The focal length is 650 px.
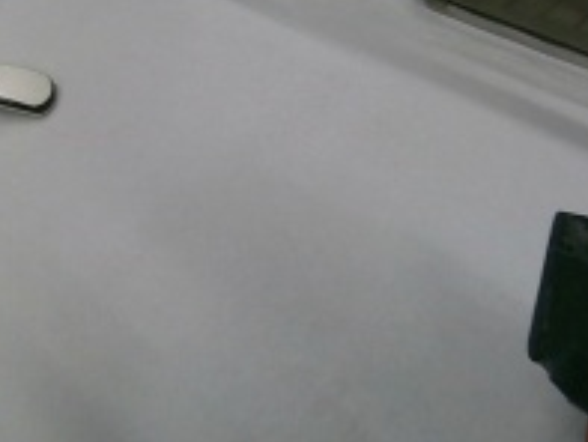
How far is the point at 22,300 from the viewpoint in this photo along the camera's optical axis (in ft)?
0.48

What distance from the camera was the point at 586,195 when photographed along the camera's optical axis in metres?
0.17

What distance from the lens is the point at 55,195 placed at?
16.6 centimetres

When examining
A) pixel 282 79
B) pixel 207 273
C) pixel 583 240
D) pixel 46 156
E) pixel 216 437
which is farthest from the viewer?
pixel 282 79

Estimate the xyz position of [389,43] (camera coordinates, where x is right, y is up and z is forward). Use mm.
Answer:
(28, 55, 206)

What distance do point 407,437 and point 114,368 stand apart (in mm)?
60

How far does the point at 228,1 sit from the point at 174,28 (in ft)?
0.07

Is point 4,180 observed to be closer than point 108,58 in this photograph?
Yes

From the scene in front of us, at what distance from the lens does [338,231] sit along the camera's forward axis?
162 millimetres

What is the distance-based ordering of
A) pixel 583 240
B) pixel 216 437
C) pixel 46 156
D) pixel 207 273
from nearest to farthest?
pixel 583 240 < pixel 216 437 < pixel 207 273 < pixel 46 156

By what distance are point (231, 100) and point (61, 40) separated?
67mm

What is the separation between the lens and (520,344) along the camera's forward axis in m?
0.15

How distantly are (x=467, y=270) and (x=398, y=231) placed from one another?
17 mm

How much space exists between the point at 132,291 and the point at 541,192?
10.2 cm

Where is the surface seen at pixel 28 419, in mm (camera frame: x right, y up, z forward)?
(-55, -42, 129)

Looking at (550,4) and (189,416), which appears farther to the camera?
(550,4)

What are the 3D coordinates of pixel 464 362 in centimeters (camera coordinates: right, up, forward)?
(3.3, -2.9, 14.3)

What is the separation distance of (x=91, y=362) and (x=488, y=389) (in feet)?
0.27

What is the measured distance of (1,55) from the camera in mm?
202

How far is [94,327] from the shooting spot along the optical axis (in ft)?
0.47

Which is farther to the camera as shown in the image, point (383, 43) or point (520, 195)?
point (383, 43)

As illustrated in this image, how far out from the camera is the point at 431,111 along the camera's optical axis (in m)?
0.19

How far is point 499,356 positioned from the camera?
0.14 metres
